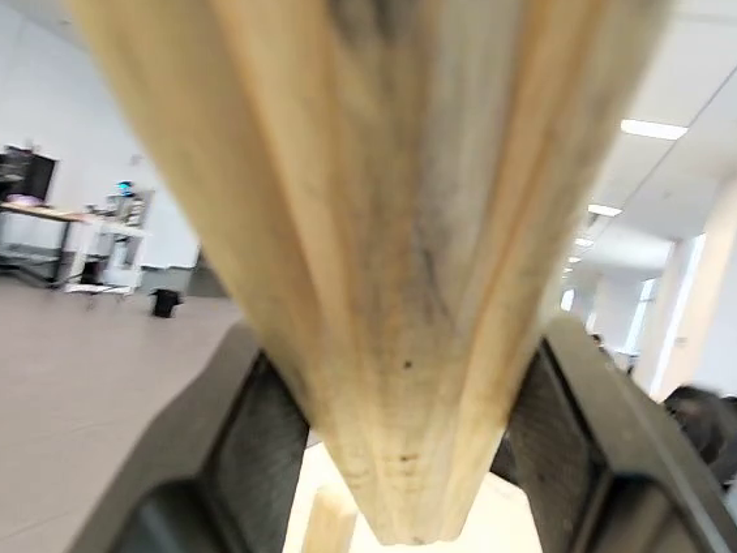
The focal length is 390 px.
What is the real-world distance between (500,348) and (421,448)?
28 millimetres

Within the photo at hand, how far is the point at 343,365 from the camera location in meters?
0.06

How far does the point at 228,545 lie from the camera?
58mm

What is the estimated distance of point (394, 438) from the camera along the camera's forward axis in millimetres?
73

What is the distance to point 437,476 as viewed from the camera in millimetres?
84

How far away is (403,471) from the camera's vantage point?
8.1 cm

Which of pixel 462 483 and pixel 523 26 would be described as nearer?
pixel 523 26

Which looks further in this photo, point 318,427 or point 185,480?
point 318,427

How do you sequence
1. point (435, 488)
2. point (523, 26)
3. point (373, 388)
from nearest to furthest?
1. point (523, 26)
2. point (373, 388)
3. point (435, 488)

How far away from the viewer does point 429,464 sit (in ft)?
0.26

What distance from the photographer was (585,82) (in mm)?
40

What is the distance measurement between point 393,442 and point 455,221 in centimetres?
4.7

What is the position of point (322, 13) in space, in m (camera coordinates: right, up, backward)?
(-0.004, 0.024, -0.036)

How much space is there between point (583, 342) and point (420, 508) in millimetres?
59

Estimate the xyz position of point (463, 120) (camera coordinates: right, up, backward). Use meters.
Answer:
(0.010, 0.016, -0.041)

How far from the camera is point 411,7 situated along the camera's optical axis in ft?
0.12

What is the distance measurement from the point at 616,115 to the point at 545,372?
0.04m

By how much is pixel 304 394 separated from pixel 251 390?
1.2 centimetres

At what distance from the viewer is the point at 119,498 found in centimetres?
4.9

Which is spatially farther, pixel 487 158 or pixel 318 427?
pixel 318 427

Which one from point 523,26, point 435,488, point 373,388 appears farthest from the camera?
point 435,488

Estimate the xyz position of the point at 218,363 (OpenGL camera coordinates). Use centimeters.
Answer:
(-2.4, -1.4, -6.4)

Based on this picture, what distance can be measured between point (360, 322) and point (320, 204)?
1.8 centimetres
